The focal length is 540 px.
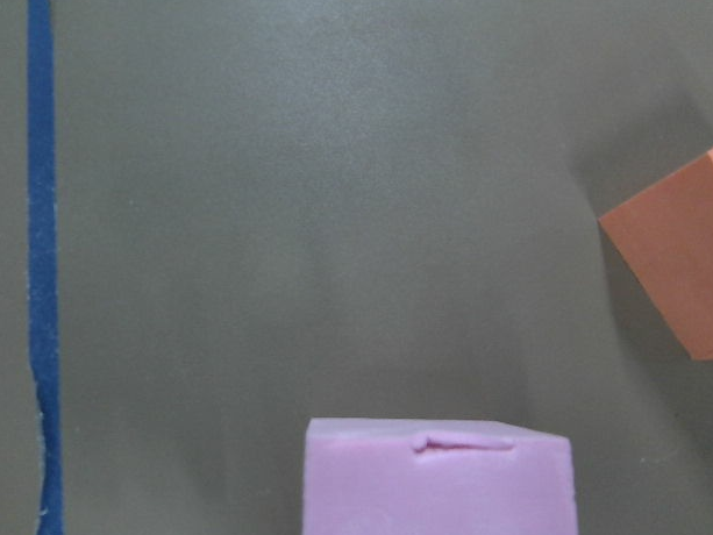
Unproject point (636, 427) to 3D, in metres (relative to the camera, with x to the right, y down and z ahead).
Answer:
(0.099, 0.057, 0.191)

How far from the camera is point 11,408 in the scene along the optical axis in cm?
18.2

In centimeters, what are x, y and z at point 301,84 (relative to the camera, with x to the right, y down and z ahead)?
(-2.2, -7.2, 21.1)

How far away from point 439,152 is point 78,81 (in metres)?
0.14

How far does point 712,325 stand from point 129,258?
19.9cm

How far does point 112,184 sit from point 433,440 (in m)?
0.15

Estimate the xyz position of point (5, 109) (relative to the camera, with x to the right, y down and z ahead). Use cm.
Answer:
(-13.5, -6.1, 20.3)

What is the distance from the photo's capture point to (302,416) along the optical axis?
18.6 cm

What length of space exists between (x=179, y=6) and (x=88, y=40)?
0.125 feet

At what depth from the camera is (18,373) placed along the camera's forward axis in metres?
0.18

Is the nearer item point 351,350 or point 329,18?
point 351,350

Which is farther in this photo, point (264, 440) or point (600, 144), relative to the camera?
point (600, 144)

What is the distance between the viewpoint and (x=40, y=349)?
186mm

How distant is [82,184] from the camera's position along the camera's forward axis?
19.9 cm

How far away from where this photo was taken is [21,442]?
18.0 centimetres

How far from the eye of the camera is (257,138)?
0.20m

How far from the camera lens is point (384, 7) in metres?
0.22

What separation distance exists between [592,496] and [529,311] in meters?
0.07

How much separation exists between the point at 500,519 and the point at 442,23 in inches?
7.31

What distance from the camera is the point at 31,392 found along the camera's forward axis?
0.601 feet
